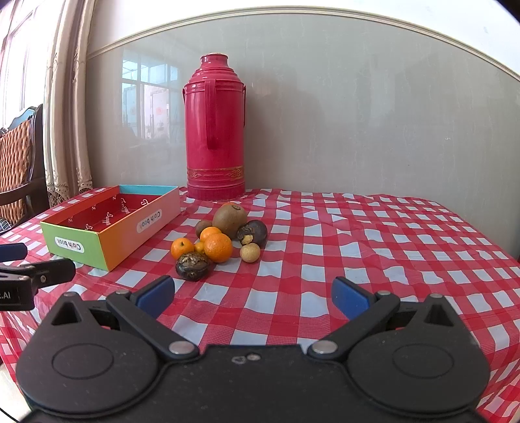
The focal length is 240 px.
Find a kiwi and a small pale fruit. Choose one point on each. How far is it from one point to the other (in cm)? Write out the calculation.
Kiwi: at (230, 216), depth: about 35.0 cm
Small pale fruit: at (250, 253), depth: about 30.3 cm
Gap across the image: about 5.6 cm
Depth gap = 35.0 - 30.3 = 4.7 cm
Distance = sqrt(gap across the image^2 + depth gap^2) = sqrt(5.6^2 + 4.7^2) = 7.3 cm
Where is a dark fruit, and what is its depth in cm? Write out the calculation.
Position in the image: (192, 266)
Edges: (176, 263), (209, 269)
Size in pixels = sqrt((209 - 176)^2 + (269 - 263)^2) = 34 px
Physical size: about 3.9 cm
Depth = focal length * physical size / size in pixels = 240 * 3.9 / 34 = 27.5 cm
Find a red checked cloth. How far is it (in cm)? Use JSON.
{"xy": [412, 249], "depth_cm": 32.8}
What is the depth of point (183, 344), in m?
0.057
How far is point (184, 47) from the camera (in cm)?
56.9
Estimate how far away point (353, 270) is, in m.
0.287
